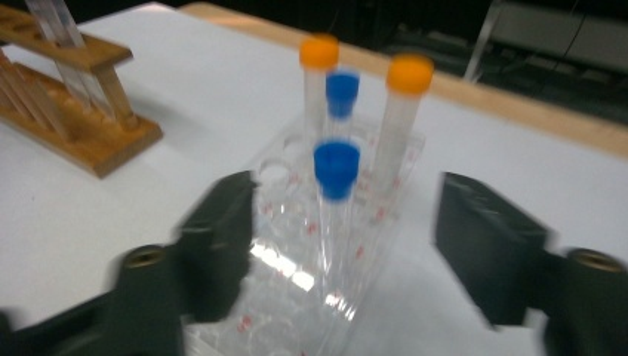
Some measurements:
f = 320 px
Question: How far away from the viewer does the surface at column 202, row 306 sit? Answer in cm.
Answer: 7.0 cm or so.

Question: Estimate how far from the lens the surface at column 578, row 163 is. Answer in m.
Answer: Roughly 0.284 m.

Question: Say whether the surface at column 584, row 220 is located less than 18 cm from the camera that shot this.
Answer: No.

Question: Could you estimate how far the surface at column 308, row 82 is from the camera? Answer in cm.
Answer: Roughly 17.7 cm from the viewpoint.

